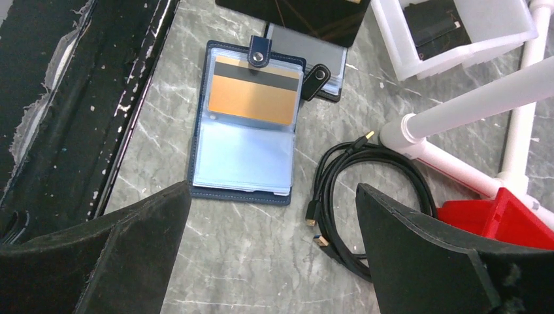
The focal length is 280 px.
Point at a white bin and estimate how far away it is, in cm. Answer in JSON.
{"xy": [497, 19], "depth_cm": 37.3}
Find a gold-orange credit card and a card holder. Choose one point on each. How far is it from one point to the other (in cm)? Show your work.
Gold-orange credit card: pixel (253, 93), depth ≈ 28.4 cm
Card holder: pixel (241, 160), depth ≈ 27.8 cm
Difference across the image ≈ 6.8 cm
Depth difference = 28.4 - 27.8 = 0.6 cm
Straight-line distance = √(difference across the image² + depth difference²) = √(6.8² + 0.6²) = 6.8 cm
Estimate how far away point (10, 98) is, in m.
0.235
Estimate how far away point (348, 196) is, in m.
0.321
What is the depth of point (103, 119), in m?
0.257
